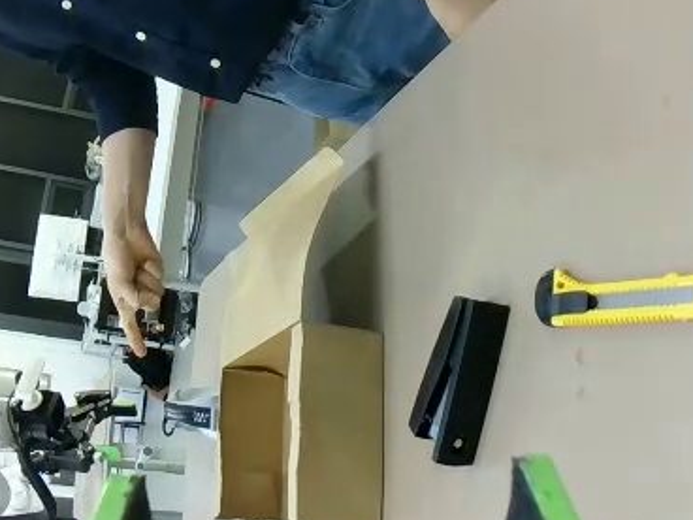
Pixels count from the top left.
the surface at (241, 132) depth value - 441.2 centimeters
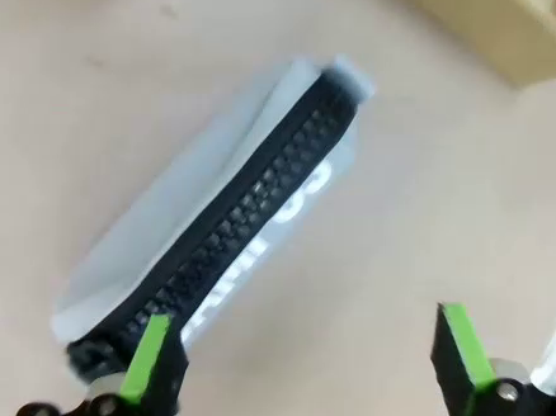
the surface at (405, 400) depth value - 32.7 centimeters
